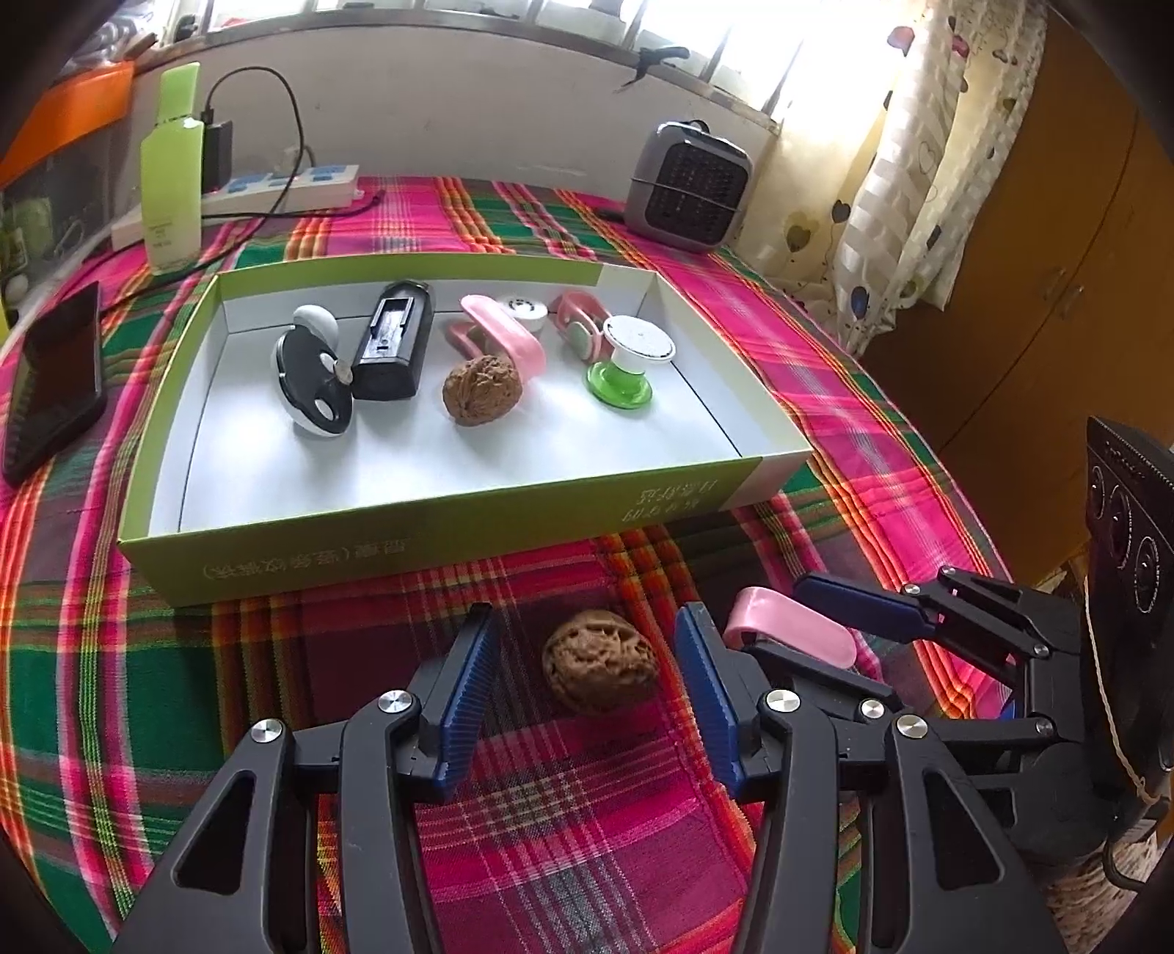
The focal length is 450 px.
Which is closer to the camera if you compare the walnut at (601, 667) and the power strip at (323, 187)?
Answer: The walnut.
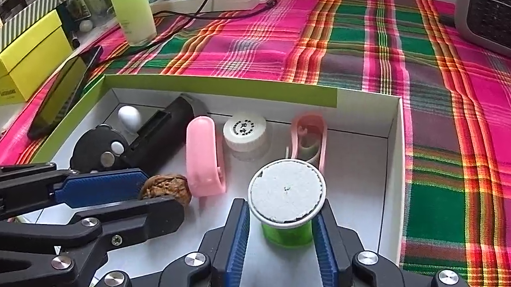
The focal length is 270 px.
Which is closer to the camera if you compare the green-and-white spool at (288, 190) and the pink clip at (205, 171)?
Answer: The green-and-white spool.
